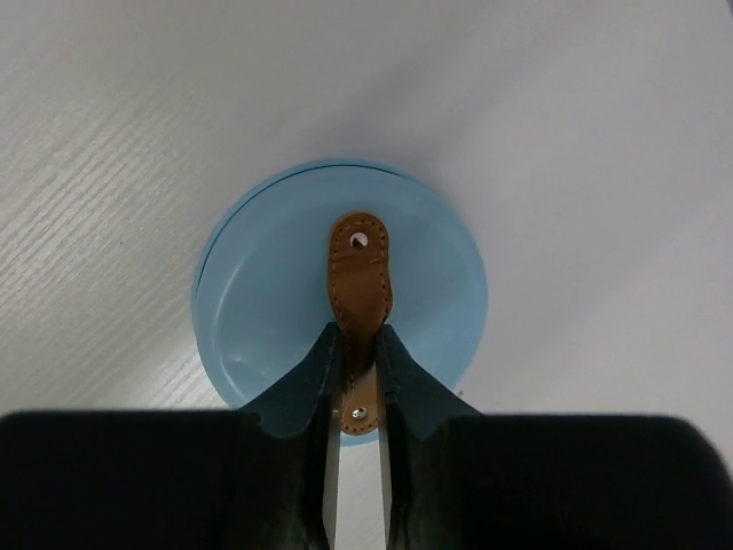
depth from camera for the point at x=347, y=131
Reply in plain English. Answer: The z-distance from the camera to the point at x=347, y=131 is 0.155 metres.
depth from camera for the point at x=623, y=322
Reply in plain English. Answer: The z-distance from the camera to the point at x=623, y=322 is 0.216 metres.
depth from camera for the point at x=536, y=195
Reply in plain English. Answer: The z-distance from the camera to the point at x=536, y=195 is 0.182 metres.
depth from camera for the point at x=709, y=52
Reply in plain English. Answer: The z-distance from the camera to the point at x=709, y=52 is 0.182 metres.
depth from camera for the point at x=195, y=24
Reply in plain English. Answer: The z-distance from the camera to the point at x=195, y=24 is 0.134 metres.
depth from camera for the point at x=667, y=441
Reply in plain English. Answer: The z-distance from the camera to the point at x=667, y=441 is 0.033 metres.
